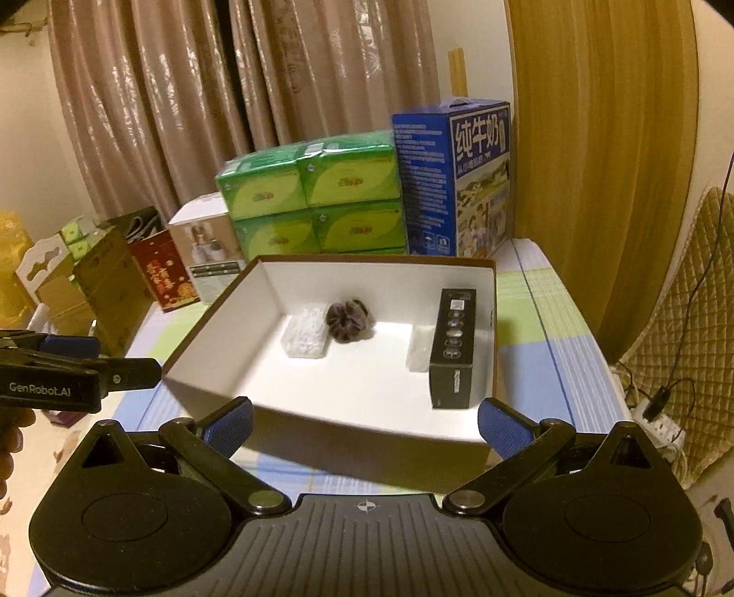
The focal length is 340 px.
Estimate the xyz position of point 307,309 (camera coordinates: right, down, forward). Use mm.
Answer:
(-88, -17, 520)

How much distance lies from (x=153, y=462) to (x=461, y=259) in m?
0.380

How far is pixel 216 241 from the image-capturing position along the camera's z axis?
0.516m

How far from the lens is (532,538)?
0.143 feet

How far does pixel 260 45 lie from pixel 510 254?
118.5cm

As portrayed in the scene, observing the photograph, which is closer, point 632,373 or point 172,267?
point 172,267

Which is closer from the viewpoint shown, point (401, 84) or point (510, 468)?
point (510, 468)

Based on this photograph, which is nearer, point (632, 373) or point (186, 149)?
point (632, 373)

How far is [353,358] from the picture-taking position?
0.457 m

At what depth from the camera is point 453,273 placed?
0.408m

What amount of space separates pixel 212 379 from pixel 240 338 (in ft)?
0.246

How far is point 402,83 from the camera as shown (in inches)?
43.66

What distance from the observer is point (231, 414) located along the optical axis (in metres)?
0.105

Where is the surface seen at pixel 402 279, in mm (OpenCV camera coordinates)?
(49, -53, 438)

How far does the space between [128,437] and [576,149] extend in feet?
2.351

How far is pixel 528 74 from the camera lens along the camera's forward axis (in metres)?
0.421

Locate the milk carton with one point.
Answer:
[454, 178]

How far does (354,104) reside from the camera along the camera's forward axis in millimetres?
1113
